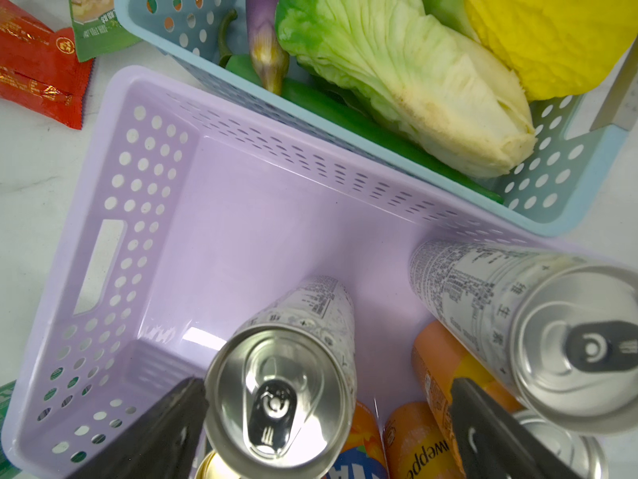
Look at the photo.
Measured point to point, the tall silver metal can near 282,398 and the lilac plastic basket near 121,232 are 0.185 meters apart.
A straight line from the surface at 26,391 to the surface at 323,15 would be 0.285 meters long.
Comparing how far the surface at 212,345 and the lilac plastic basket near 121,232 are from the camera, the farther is the surface at 212,345.
